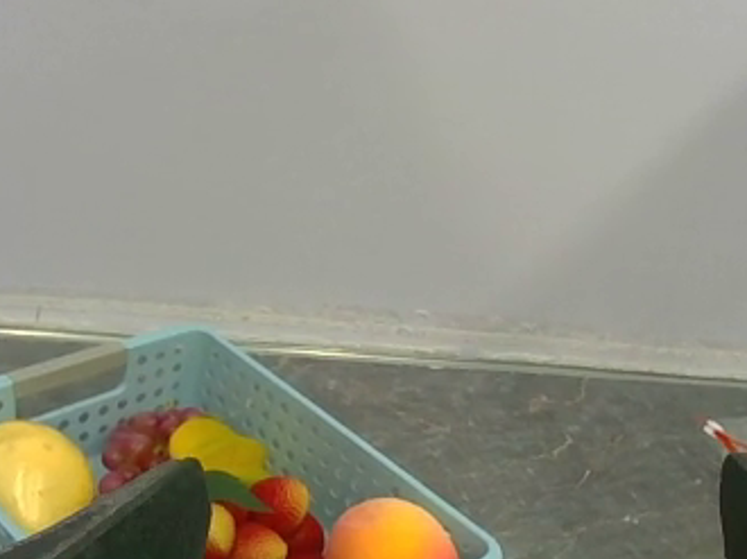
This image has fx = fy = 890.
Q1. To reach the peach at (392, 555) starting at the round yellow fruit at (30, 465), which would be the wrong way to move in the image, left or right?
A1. left

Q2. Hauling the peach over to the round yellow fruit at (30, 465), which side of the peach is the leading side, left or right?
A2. left

